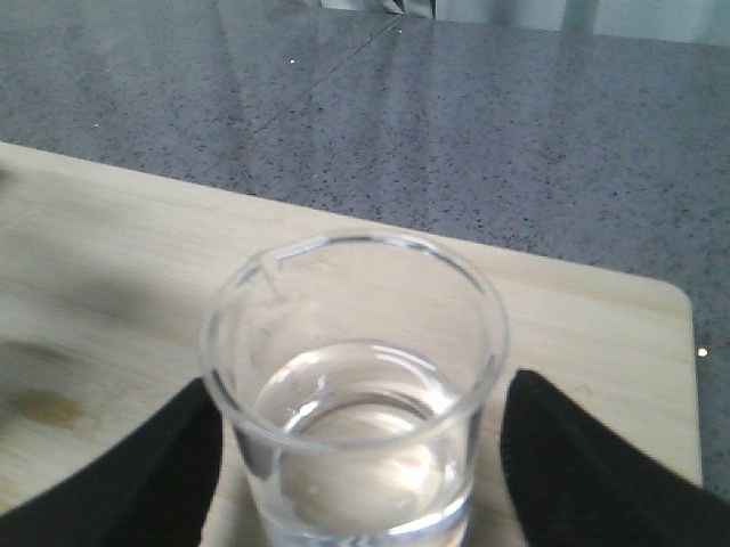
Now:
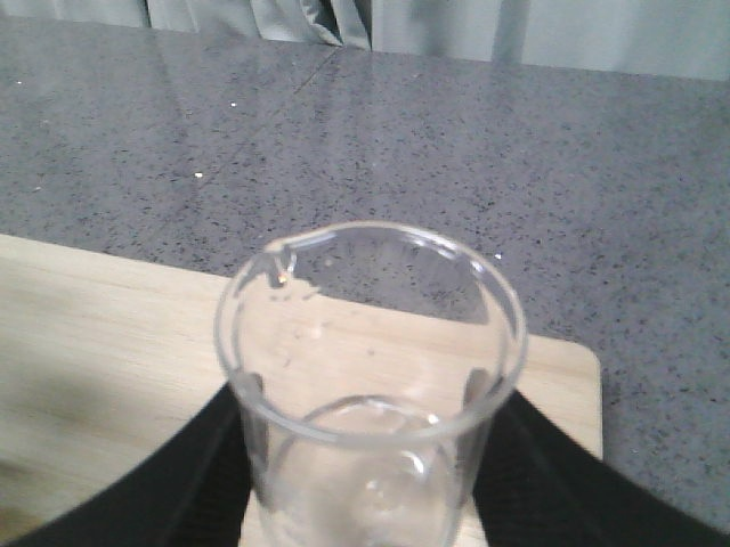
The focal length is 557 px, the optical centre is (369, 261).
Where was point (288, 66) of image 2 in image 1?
[348, 30]
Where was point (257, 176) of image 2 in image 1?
[313, 123]
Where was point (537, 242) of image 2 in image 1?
[614, 194]
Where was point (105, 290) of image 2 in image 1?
[158, 206]
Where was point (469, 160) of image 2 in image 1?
[537, 116]
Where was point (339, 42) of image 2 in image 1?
[401, 11]
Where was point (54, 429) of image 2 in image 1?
[98, 325]
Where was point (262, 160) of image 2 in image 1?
[319, 109]
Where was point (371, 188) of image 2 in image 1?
[431, 138]
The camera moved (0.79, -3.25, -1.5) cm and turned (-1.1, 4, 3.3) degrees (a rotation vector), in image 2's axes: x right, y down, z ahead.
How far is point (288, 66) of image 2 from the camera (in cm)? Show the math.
Match in image 1: (348, 30)
Lens distortion: small
With the camera's turn undone = (348, 30) rotated by (1.1, -4, -3.3) degrees = (295, 19)
Parallax in y = 19 - 66 = -47 px
Pixels from centre = 19 - 261 = -242 px
Depth = (focal length * move down - pixels from centre * move ahead) / parallax = (557 * (-3.25) - (-242) * (-1.5)) / (-47) = (-1810.25 - 363) / (-47) = -2173.25 / (-47) = 46.2 cm
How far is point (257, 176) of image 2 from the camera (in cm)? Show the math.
Match in image 1: (313, 123)
Lens distortion: small
With the camera's turn undone = (313, 123) rotated by (1.1, -4, -3.3) degrees = (265, 115)
Parallax in y = 115 - 176 = -61 px
Pixels from centre = 115 - 261 = -146 px
Depth = (focal length * move down - pixels from centre * move ahead) / parallax = (557 * (-3.25) - (-146) * (-1.5)) / (-61) = (-1810.25 - 219) / (-61) = -2029.25 / (-61) = 33.3 cm
